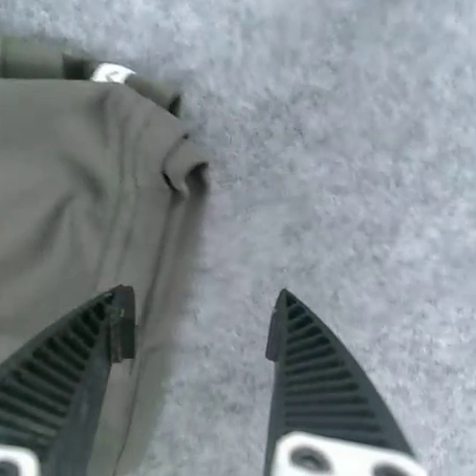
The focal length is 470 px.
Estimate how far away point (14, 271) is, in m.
0.167
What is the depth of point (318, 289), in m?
0.196
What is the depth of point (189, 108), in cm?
17.7
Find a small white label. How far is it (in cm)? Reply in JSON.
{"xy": [111, 74], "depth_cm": 16.8}
